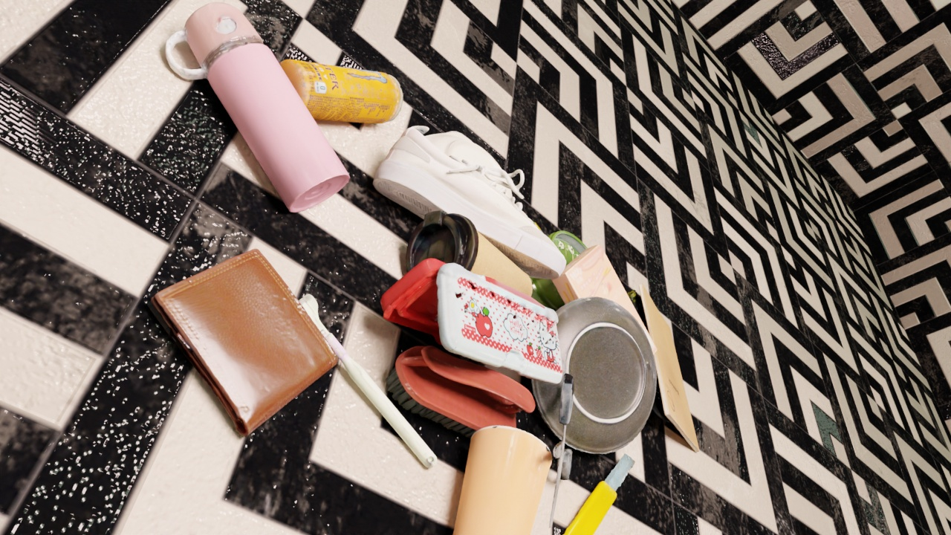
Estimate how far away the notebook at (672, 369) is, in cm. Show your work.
Edge pixels: (647, 290), (681, 436)
True size across the line of sight ≈ 21.6 cm
Apparent size = √((681 − 647)² + (436 − 290)²) = 150 px
Focal length ≈ 680 px
Depth = focal length × true size / apparent size = 680 × 21.6 / 150 = 97.9 cm
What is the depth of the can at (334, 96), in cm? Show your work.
Edge pixels: (287, 75), (402, 92)
True size across the line of sight ≈ 12.5 cm
Apparent size = √((402 − 287)² + (92 − 75)²) = 116 px
Depth = focal length × true size / apparent size = 680 × 12.5 / 116 = 73.3 cm
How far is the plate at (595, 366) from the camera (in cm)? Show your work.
Edge pixels: (596, 297), (597, 454)
True size across the line of sight ≈ 17.9 cm
Apparent size = √((597 − 596)² + (454 − 297)²) = 157 px
Depth = focal length × true size / apparent size = 680 × 17.9 / 157 = 77.5 cm
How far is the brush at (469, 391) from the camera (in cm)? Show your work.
Edge pixels: (397, 356), (533, 411)
True size across the line of sight ≈ 13.7 cm
Apparent size = √((533 − 397)² + (411 − 356)²) = 147 px
Depth = focal length × true size / apparent size = 680 × 13.7 / 147 = 63.4 cm
